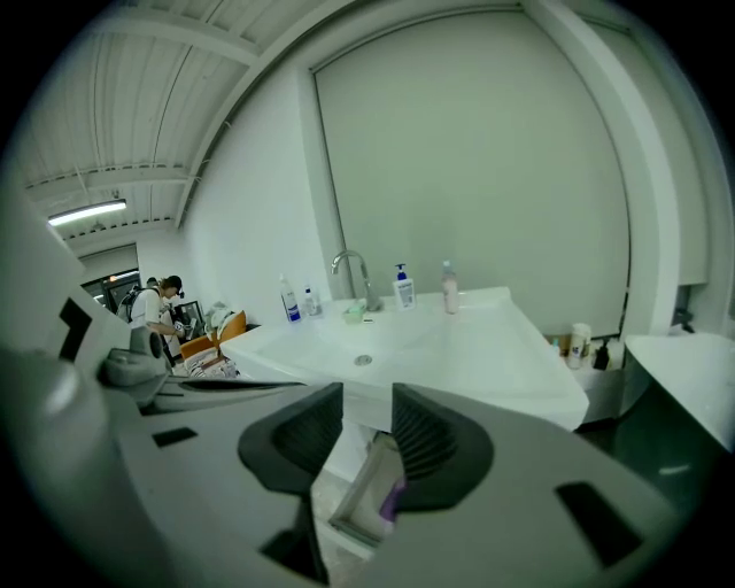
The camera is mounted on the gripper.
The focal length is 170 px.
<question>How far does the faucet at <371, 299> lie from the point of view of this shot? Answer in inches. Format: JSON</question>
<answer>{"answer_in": 26.4}</answer>
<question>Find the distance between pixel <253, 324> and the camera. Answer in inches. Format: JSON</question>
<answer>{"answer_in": 53.5}</answer>
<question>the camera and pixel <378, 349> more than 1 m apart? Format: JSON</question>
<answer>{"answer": false}</answer>
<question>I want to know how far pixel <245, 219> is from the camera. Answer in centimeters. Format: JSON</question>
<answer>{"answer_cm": 107.7}</answer>
